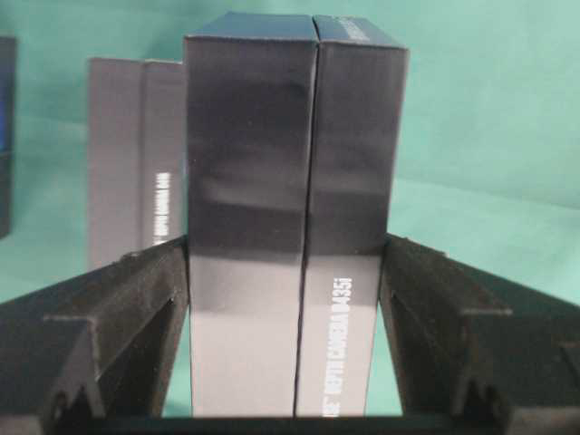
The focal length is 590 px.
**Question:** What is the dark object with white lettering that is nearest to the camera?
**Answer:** It is a box for a D435i depth camera.

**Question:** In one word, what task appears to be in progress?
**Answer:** Grasping

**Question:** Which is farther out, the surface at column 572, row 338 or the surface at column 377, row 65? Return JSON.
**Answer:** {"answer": "surface at column 377, row 65"}

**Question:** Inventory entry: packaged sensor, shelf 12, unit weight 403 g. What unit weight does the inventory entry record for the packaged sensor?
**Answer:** 403 g

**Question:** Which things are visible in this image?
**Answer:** Dark boxes, gripper fingers, green surface

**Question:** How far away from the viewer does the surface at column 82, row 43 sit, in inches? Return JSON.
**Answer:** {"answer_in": 16.0}

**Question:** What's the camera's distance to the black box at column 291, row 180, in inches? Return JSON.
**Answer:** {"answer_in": 5.7}

